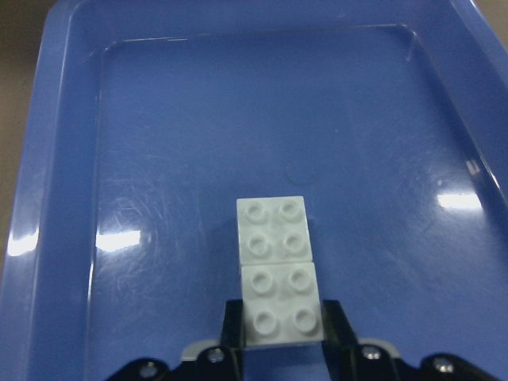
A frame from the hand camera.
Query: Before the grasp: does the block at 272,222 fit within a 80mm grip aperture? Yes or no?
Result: yes
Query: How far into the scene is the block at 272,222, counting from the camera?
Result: 16.9cm
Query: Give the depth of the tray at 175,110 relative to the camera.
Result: 22.3cm
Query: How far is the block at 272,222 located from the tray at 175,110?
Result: 10.0cm
